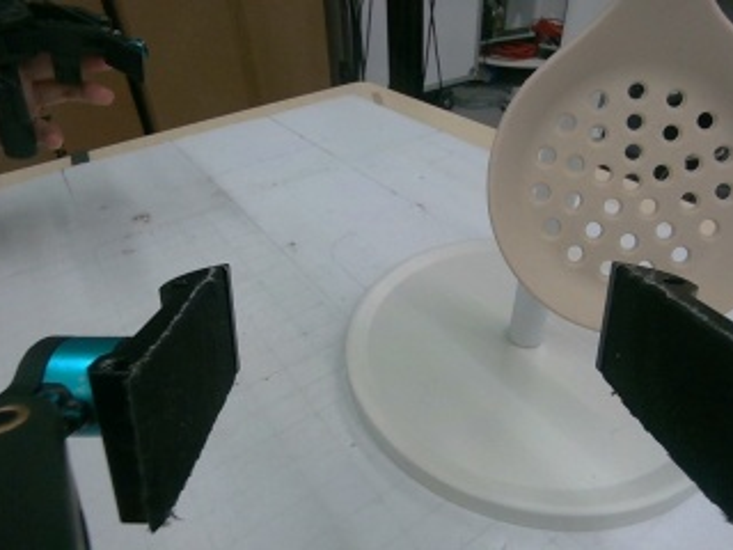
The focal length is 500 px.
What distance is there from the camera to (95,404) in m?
0.065

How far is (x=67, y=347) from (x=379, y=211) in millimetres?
370

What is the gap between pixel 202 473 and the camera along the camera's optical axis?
0.242 m

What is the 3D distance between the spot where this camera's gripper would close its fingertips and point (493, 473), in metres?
0.142

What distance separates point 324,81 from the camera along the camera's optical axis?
2.223 metres

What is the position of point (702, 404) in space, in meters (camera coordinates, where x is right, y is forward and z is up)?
(0.052, 0.077, -0.020)

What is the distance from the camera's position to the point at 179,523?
22.2cm

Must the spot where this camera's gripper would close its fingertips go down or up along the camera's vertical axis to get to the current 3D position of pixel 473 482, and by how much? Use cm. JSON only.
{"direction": "down", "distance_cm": 8.4}

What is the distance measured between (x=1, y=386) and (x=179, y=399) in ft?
0.969

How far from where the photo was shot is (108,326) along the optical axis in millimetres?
334

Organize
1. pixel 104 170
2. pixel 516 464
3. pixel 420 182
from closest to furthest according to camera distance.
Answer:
1. pixel 516 464
2. pixel 420 182
3. pixel 104 170

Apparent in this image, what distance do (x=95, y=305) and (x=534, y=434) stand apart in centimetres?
30.2

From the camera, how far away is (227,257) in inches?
15.45

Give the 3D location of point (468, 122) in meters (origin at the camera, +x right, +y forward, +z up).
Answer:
(0.127, 0.619, 0.190)

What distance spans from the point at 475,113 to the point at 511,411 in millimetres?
2480

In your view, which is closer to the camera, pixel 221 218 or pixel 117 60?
pixel 117 60

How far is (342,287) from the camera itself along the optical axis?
0.353 metres

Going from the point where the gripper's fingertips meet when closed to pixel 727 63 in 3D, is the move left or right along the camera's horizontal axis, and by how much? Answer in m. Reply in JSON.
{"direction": "right", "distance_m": 0.107}

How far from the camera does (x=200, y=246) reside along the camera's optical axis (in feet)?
1.337

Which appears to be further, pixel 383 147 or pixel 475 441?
pixel 383 147

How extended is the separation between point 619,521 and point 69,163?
2.162ft

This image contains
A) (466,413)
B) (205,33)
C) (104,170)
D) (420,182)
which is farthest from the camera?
(205,33)

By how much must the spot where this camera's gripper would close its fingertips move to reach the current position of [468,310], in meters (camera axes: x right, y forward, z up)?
(0.054, 0.194, -0.015)

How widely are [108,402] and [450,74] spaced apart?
9.463 ft

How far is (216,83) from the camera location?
6.413ft

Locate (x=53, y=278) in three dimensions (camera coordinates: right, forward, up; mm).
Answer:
(-243, 385, -3)

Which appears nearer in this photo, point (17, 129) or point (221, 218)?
point (17, 129)
